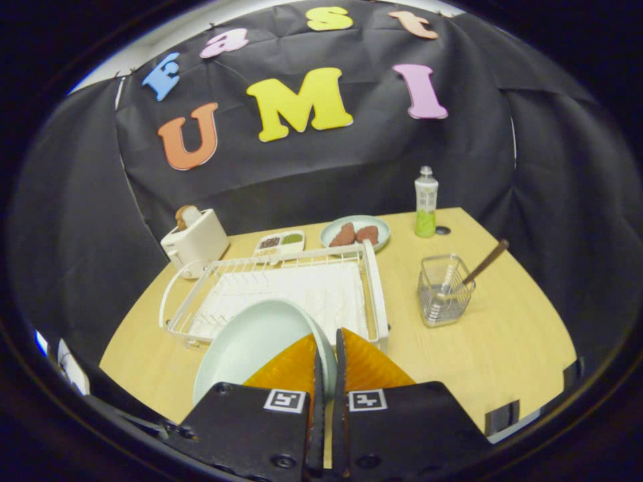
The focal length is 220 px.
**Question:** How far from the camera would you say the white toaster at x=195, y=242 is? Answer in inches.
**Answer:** About 22.3 in from the camera.

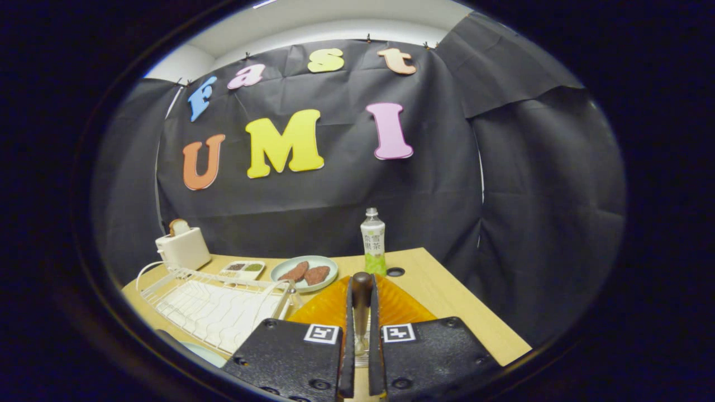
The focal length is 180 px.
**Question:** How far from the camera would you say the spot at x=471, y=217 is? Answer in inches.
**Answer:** About 28.0 in from the camera.

